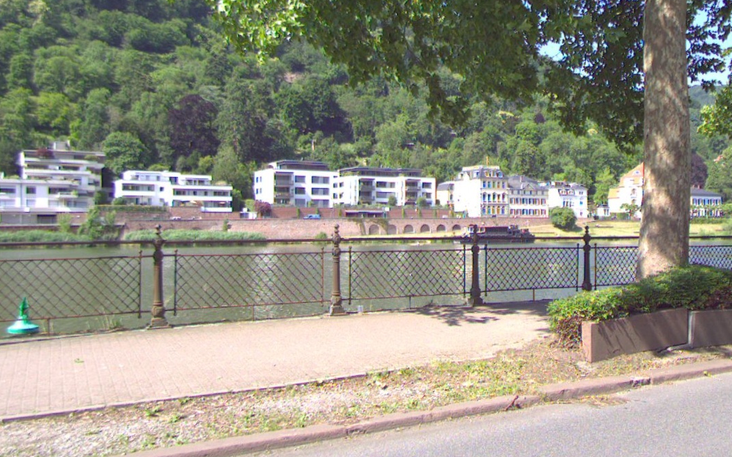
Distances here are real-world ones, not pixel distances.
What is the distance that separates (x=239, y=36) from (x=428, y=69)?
9.93ft

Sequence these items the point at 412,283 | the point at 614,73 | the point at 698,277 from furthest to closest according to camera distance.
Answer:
the point at 614,73
the point at 412,283
the point at 698,277

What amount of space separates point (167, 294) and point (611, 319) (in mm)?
5697

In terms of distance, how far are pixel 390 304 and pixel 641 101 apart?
472 centimetres

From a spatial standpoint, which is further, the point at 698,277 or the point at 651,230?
the point at 651,230

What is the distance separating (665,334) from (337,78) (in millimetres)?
5401

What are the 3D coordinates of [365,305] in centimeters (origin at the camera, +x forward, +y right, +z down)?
(1059, 2, 116)

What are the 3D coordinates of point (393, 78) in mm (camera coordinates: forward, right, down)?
(9102, 377, -1952)

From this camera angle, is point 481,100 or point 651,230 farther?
point 481,100

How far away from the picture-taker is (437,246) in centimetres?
1104

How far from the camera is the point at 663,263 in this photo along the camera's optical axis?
848 cm

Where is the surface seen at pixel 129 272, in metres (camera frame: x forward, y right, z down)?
(9.01, -3.00, 0.54)

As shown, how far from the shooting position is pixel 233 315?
9618 millimetres

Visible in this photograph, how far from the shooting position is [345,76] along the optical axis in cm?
957

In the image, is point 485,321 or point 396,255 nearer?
point 485,321

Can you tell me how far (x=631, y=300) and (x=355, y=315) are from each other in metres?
3.94

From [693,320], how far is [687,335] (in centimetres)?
18

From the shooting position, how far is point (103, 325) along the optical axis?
29.1ft

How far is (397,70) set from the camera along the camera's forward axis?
9.07m

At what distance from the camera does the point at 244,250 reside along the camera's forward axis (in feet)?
31.7

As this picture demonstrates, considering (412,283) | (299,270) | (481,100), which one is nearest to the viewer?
(299,270)

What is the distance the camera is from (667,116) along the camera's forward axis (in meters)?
8.42

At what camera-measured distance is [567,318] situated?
7.21 metres
